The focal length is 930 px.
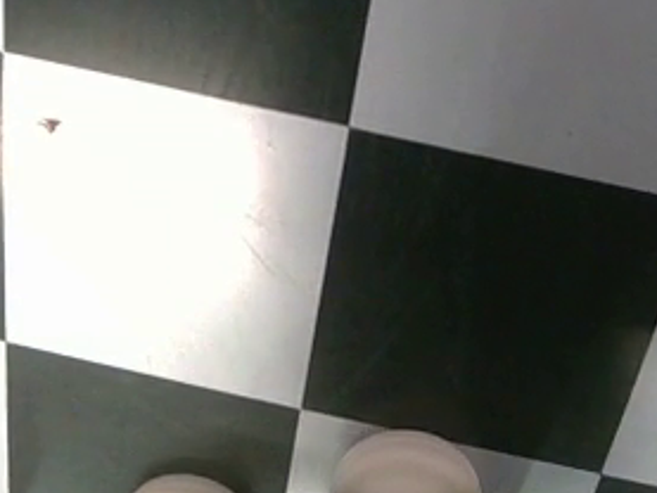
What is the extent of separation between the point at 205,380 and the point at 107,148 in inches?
1.03

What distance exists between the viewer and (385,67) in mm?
78

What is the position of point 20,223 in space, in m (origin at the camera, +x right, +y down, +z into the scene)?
(-0.030, -0.002, 0.092)

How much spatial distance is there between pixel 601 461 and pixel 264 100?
0.161ft

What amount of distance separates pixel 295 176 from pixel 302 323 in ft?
0.051

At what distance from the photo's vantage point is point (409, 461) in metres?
0.092

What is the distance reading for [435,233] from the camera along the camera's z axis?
84 mm

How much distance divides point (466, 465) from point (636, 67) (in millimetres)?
44

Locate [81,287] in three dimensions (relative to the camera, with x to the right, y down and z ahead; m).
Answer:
(-0.024, 0.004, 0.095)

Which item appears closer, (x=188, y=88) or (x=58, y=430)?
(x=188, y=88)

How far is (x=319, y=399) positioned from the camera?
3.76 inches

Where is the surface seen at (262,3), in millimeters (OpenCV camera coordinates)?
(-5, -20, 78)

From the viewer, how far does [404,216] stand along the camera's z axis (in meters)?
0.084

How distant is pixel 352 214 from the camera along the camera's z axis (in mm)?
85

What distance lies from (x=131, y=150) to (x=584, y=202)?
0.135 ft

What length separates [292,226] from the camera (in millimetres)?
87

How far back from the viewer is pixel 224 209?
0.087 metres

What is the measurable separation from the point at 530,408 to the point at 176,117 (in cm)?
4.4

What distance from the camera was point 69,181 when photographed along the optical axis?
0.292 feet
